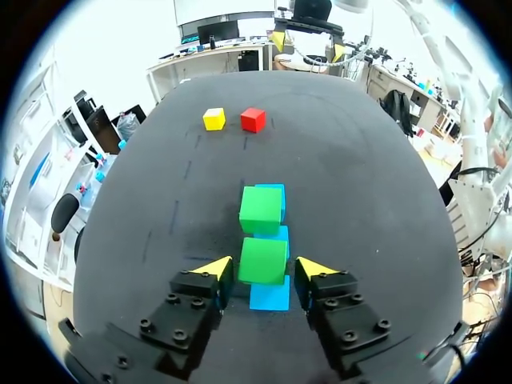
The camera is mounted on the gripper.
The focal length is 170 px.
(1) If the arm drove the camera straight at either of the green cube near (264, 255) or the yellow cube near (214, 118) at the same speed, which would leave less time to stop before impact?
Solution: the green cube
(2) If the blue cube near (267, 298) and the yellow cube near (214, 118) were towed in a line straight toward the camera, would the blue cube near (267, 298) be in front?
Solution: yes
